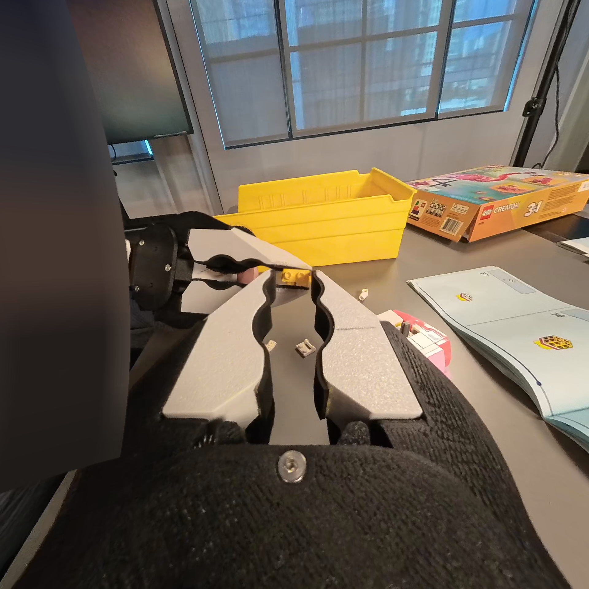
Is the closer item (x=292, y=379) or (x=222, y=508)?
(x=222, y=508)

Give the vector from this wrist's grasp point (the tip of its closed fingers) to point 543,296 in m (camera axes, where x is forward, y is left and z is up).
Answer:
(0.123, -0.279, -0.016)

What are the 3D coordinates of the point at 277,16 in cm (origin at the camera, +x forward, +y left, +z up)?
(212.4, 14.4, 239.1)

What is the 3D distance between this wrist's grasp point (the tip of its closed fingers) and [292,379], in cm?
11.9

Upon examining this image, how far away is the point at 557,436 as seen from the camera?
0.166m

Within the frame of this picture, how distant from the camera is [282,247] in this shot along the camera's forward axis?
372mm

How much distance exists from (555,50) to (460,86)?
264.6 centimetres

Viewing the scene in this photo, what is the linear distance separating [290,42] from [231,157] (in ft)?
3.633

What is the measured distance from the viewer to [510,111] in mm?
2579

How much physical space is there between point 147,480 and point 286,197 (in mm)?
522

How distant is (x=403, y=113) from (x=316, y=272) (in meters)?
3.296

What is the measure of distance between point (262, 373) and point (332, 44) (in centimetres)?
320.0

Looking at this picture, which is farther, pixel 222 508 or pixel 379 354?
pixel 379 354

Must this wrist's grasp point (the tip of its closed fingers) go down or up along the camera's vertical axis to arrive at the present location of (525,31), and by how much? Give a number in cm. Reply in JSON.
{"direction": "up", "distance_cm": 241.9}

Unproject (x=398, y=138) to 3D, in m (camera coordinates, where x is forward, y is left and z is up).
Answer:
(2.642, -1.107, 1.671)

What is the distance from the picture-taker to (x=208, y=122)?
2.438 m

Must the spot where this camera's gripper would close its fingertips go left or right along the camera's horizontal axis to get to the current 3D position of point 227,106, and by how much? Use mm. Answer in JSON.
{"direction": "left", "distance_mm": 659}

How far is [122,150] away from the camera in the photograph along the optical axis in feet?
8.026

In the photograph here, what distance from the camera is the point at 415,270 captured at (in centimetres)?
35.4

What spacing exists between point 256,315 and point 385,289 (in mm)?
265

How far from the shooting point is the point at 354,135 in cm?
260.4

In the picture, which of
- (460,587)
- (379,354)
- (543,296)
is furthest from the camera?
(543,296)

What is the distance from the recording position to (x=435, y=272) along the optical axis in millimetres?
343

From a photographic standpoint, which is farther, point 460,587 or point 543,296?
point 543,296

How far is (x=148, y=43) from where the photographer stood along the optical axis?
42.56 inches

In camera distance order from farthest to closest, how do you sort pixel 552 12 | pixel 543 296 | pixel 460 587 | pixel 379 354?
pixel 552 12 > pixel 543 296 > pixel 379 354 > pixel 460 587

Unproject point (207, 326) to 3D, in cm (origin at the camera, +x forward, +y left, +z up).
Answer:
(9.3, 3.3, -1.2)
